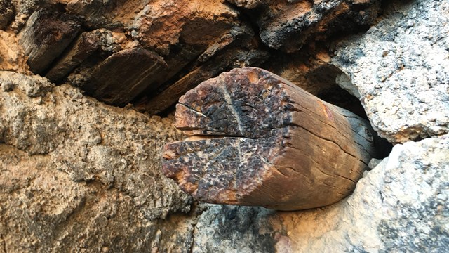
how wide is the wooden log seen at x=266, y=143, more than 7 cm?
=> Yes.
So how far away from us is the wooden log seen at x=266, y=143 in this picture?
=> Approximately 50.5 cm.
